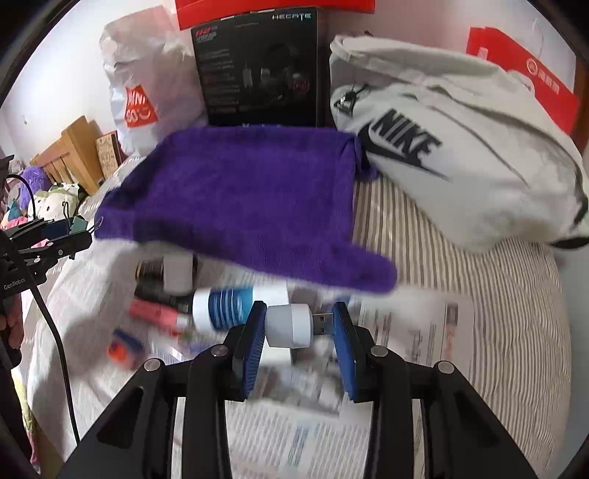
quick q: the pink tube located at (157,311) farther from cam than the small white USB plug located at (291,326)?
yes

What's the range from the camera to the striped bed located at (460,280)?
19.6 centimeters

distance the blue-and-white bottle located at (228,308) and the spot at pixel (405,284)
15.5 centimeters

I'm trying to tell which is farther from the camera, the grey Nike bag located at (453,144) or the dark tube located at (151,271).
the dark tube

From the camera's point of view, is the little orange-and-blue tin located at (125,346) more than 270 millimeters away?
no

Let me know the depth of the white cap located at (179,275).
17.6 centimeters

